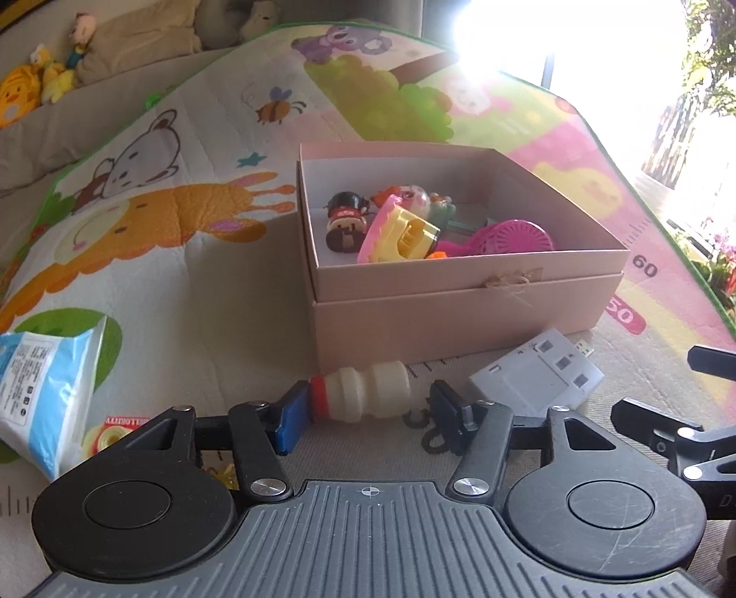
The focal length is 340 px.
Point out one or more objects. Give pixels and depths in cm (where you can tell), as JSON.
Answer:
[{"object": "blue-and-white packet", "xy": [45, 390]}, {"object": "little bottle", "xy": [364, 395], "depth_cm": 14.8}, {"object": "tape box", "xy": [117, 429], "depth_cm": 11.4}]

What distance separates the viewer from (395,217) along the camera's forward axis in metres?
0.218

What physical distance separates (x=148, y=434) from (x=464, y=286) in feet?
0.455

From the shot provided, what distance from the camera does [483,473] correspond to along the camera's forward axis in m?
0.066

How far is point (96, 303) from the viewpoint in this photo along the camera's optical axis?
206 millimetres

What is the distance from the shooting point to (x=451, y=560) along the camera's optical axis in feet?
0.139

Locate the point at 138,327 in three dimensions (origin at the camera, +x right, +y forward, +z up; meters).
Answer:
(-0.155, 0.194, -0.015)

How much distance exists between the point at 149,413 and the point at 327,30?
643 millimetres

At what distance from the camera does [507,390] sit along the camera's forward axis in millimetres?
155

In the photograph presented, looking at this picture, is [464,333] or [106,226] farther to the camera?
[106,226]

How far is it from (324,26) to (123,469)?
694 millimetres

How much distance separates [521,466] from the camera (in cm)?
14.0

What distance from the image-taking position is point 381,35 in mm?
456

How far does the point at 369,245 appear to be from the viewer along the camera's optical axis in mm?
213

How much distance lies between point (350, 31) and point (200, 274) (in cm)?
52.0

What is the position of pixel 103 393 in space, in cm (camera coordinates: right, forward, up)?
(-15.7, 15.3, -5.2)

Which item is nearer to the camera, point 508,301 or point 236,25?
point 508,301

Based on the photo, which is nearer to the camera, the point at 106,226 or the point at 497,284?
the point at 497,284
